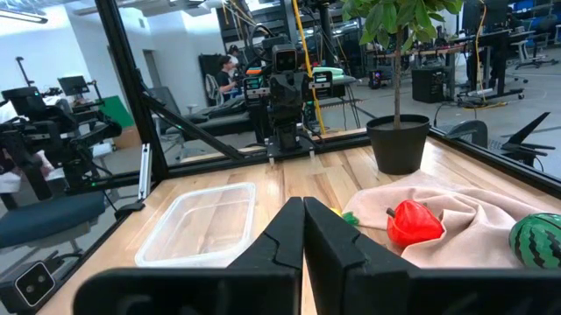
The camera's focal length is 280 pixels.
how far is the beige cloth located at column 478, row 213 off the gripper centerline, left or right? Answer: right: 24.0 centimeters
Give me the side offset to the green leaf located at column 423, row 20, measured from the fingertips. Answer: right: 21.0 centimeters
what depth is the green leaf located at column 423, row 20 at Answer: ~42.8 centimeters
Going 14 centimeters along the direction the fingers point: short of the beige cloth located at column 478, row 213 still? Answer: yes
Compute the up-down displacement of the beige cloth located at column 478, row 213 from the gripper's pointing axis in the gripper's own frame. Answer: down: 13.2 centimeters
